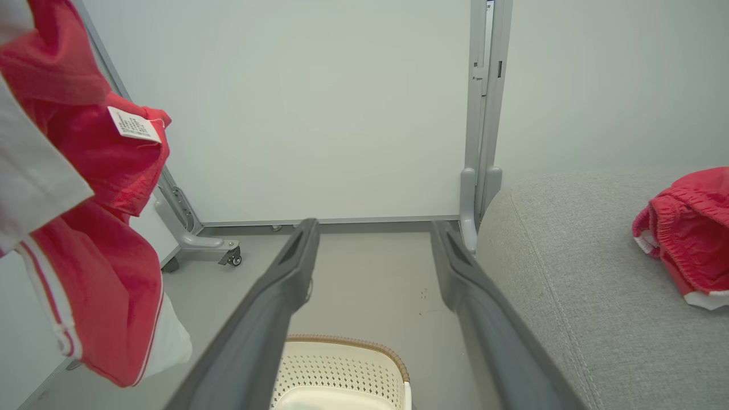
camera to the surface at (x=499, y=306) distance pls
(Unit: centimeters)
7.1 centimeters

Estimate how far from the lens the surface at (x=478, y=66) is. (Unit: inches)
25.3 inches

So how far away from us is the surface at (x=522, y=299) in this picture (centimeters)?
34.2 centimeters

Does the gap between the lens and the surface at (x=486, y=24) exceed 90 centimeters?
no

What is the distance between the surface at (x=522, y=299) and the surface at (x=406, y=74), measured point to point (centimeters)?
54.9 centimeters

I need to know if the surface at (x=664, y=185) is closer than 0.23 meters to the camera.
no

